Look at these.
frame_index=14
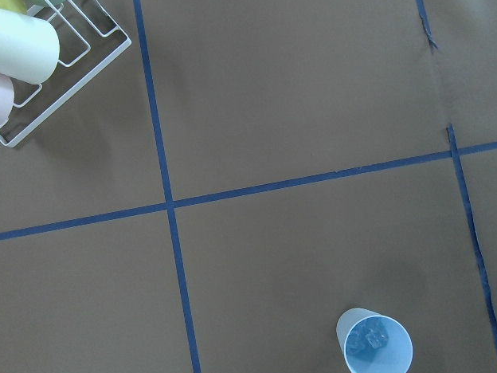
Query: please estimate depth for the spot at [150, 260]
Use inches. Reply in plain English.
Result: Estimated at 19.7 inches.
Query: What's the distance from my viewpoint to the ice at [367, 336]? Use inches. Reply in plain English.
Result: About 18.5 inches.
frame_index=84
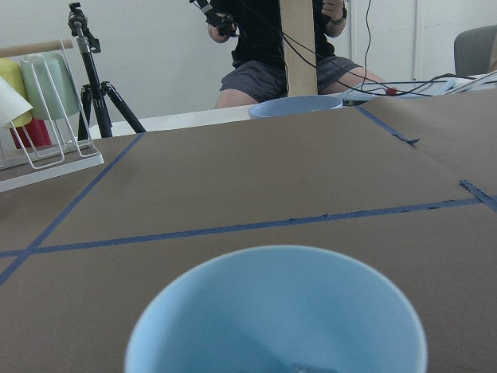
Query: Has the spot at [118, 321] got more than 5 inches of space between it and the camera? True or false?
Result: True
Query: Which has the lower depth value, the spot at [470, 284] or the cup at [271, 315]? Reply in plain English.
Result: The cup at [271, 315] is nearer.
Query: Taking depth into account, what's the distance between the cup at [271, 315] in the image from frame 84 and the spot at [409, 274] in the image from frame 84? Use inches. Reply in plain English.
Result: Best guess: 4.4 inches.
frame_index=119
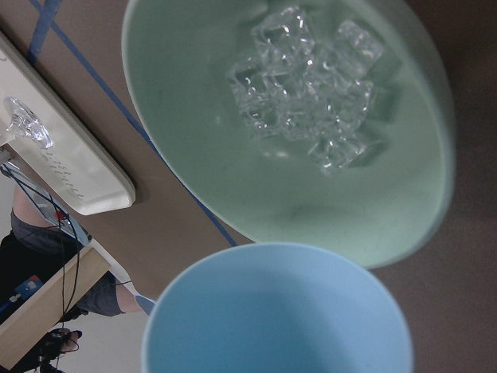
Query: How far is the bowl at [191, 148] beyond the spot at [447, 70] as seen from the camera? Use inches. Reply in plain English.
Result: Around 2.0 inches, I think.
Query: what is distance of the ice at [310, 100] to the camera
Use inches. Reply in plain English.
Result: The depth is 7.0 inches.
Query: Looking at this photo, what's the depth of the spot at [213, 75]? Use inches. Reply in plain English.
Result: It's about 7.2 inches away.
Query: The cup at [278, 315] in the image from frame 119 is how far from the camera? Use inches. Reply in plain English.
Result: It's about 6.7 inches away.
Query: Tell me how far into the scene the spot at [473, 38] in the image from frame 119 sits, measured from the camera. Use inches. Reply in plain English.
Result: The depth is 5.0 inches.
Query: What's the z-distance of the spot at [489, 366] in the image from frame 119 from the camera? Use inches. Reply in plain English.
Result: That's 9.7 inches.
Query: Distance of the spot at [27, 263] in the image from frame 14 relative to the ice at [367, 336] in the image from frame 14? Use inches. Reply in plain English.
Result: roughly 18.2 inches
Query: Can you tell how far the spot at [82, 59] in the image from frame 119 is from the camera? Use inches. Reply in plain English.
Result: That's 11.0 inches.
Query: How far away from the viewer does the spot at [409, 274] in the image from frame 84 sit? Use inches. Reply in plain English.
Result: Looks like 9.3 inches.
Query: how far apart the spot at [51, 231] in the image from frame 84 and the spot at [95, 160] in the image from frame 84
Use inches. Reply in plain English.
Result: It comes to 7.9 inches.
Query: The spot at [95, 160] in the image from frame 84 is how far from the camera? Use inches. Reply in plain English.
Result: It's about 21.4 inches away.
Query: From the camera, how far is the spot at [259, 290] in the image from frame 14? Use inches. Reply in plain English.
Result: Looks like 19.5 inches.
